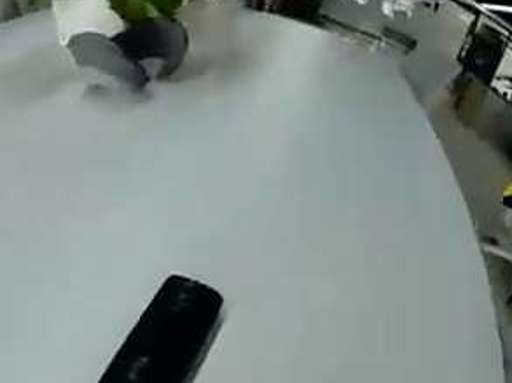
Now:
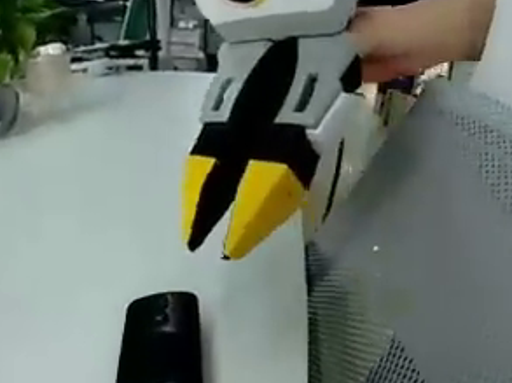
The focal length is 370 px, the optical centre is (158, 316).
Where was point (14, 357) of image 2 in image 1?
out of view
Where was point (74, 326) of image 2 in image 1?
out of view
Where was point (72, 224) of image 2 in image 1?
[346, 275]
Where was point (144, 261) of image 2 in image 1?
[421, 347]
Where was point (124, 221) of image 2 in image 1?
[390, 283]
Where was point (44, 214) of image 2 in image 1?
[309, 247]
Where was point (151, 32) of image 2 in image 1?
out of view
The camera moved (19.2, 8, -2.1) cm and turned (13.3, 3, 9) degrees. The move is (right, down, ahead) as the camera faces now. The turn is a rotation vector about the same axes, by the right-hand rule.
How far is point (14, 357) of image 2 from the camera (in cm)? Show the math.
In image 1: out of view, so can't triangulate
Estimated depth ≈ 18.0 cm
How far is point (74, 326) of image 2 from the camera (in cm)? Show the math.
In image 1: out of view, so can't triangulate
Estimated depth ≈ 19.6 cm
